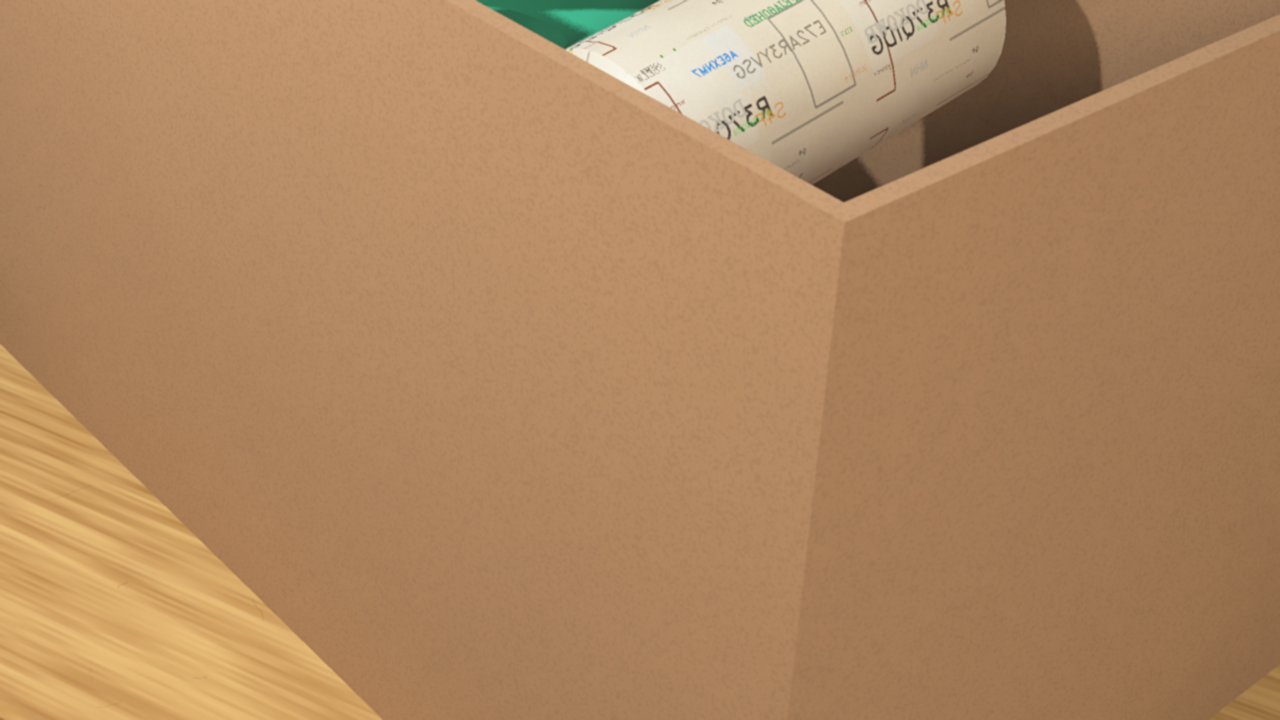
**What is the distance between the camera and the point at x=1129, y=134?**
13.6 inches

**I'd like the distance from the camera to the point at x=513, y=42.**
13.8 inches

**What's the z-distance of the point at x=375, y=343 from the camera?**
17.1 inches

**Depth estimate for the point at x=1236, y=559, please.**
18.8 inches

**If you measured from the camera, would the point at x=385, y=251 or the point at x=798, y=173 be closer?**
The point at x=385, y=251

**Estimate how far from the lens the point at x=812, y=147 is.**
19.9 inches

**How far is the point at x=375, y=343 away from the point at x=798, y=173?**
5.4 inches

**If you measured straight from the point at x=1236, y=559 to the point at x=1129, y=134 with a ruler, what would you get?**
6.8 inches

